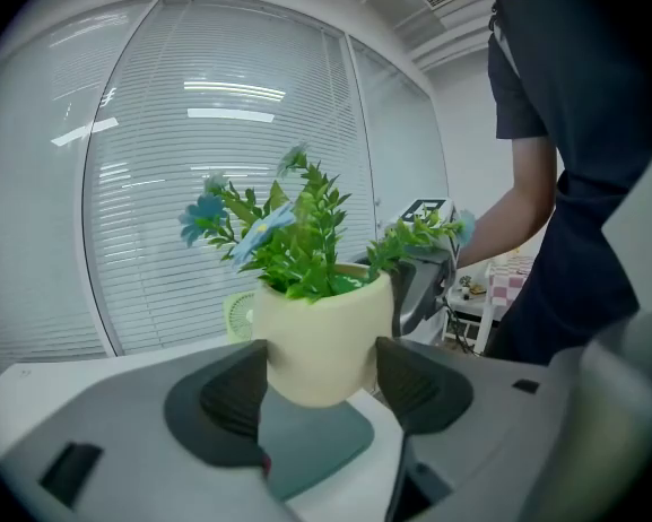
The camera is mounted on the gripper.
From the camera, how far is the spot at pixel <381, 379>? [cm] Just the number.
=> 7.9
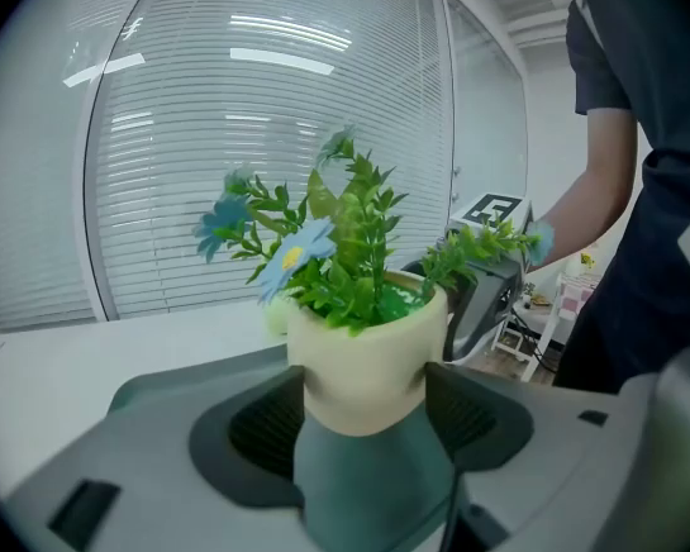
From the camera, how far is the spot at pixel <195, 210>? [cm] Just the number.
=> 34.4
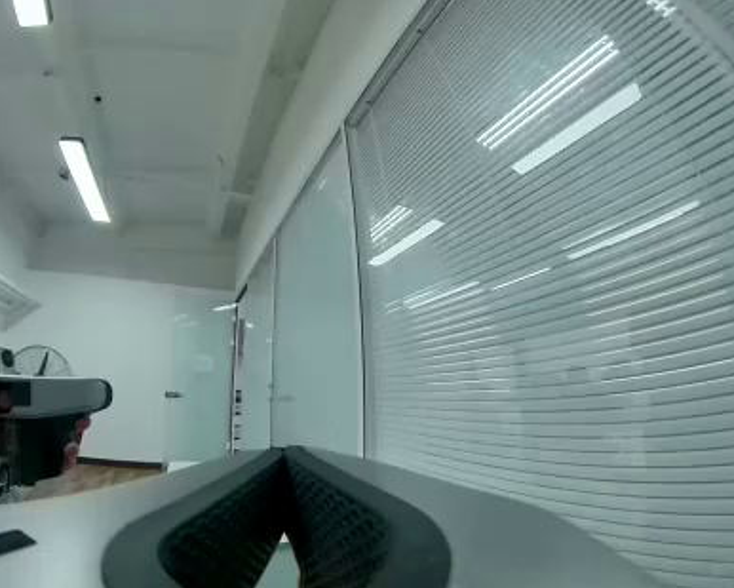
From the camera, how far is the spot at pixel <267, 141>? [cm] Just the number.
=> 251.1
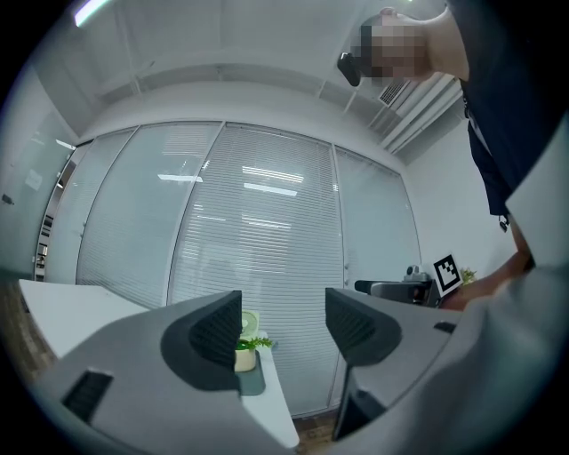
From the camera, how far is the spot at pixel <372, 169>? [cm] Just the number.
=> 112.0
